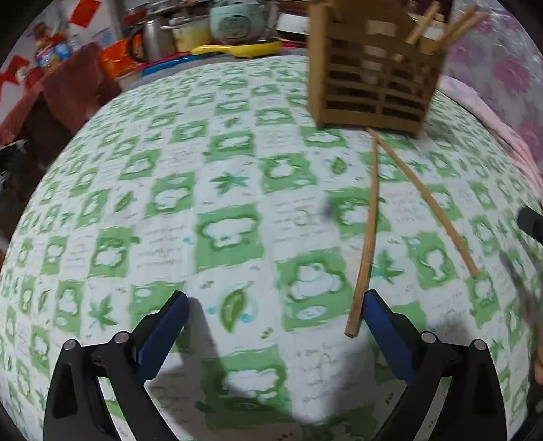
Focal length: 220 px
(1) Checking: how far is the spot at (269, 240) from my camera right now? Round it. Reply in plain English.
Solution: The spot at (269, 240) is at a depth of 13 cm.
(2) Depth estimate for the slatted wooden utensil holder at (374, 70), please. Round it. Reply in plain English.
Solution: From the viewpoint of this photo, the slatted wooden utensil holder at (374, 70) is 15 cm away.
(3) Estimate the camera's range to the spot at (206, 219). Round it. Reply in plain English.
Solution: By my estimate, the spot at (206, 219) is 14 cm from the camera.
